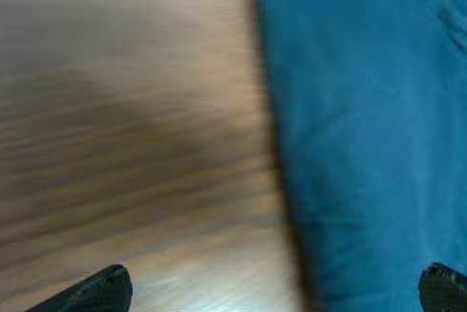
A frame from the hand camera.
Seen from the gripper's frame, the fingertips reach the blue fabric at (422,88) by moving 120 millimeters right, 22 millimeters up and 186 millimeters forward.
